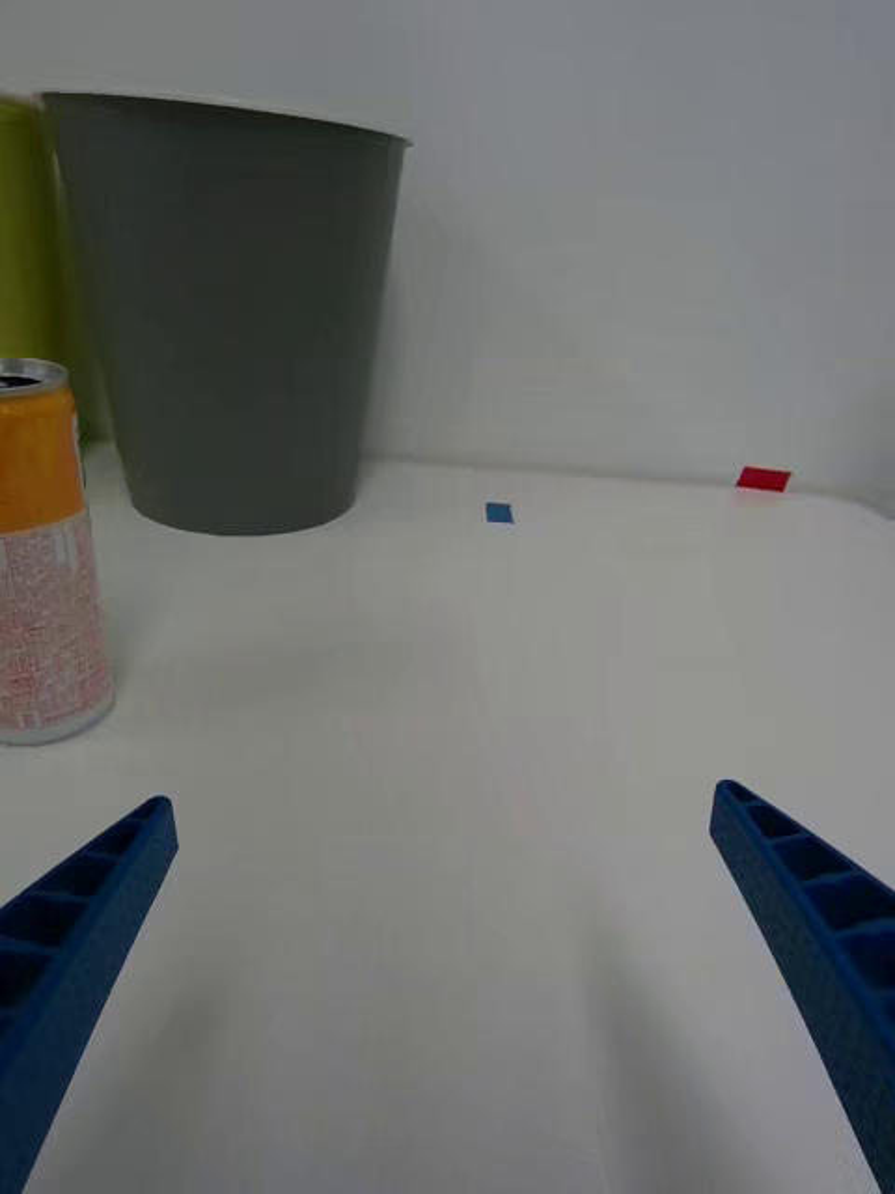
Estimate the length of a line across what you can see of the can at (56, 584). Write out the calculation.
Real span ≈ 13.5 cm
Endpoints: (56, 364), (56, 739)
Span in the image = 739 − 364 = 375 px
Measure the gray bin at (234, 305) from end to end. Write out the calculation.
Real span ≈ 23.0 cm
Endpoints: (168, 522), (227, 107)
Span in the image = √((227 − 168)² + (522 − 107)²) = 419 px
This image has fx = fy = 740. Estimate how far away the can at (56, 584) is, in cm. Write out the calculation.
Distance = focal length × real span ÷ span in the image = 740 × 13.5 ÷ 375 = 26.6 cm
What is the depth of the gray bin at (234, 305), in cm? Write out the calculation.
Distance = focal length × real span ÷ span in the image = 740 × 23.0 ÷ 419 = 40.6 cm
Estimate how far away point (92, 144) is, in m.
0.350
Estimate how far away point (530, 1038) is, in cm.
19.3
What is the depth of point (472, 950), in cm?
21.5
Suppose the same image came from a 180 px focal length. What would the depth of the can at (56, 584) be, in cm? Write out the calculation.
Distance = focal length × real span ÷ span in the image = 180 × 13.5 ÷ 375 = 6.5 cm
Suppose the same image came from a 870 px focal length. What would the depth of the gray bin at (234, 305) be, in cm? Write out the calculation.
Distance = focal length × real span ÷ span in the image = 870 × 23.0 ÷ 419 = 47.8 cm
